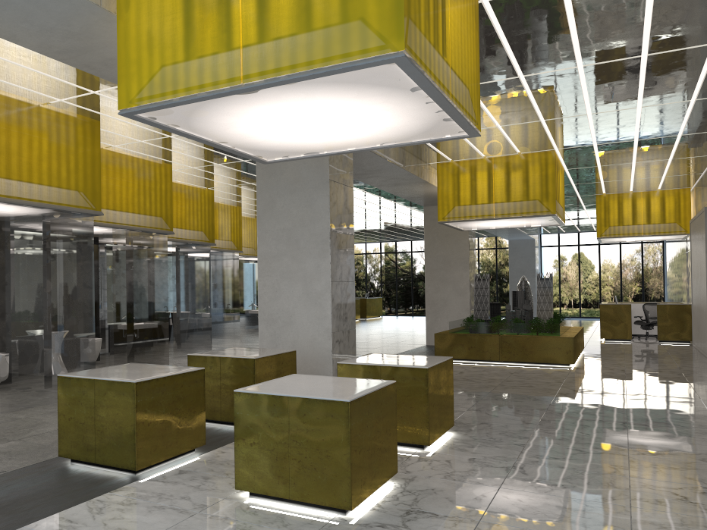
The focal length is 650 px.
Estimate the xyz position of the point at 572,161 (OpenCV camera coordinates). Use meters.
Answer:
(6.24, -3.03, 21.32)

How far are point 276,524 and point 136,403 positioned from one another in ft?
7.47

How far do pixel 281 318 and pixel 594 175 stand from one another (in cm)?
1483

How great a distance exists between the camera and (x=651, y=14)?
1025cm

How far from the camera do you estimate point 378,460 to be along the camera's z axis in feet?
23.2

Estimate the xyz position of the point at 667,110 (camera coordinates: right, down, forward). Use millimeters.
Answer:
(6378, -3230, 15665)

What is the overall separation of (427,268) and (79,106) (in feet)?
55.1

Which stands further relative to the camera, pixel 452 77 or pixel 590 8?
pixel 590 8

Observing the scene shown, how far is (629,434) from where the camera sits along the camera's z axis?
426 inches

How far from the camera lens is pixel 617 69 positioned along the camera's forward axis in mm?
12483

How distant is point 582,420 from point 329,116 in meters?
7.27

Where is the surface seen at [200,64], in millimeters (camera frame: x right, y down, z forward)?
(-1484, -1987, 6295)

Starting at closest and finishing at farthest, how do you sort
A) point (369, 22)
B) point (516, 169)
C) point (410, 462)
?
1. point (369, 22)
2. point (410, 462)
3. point (516, 169)

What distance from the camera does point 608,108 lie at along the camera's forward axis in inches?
595

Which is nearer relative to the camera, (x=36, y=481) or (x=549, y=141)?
(x=36, y=481)

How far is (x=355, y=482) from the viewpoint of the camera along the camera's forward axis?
640 cm

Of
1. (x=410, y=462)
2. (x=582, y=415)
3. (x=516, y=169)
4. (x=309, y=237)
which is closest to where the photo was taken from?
(x=410, y=462)

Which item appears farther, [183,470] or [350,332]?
[350,332]

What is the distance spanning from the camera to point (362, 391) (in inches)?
270

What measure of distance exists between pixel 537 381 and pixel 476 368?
2.53 metres

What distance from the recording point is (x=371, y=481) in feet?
22.4

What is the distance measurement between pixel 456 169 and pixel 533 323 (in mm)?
4901

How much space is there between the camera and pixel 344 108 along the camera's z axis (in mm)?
7165
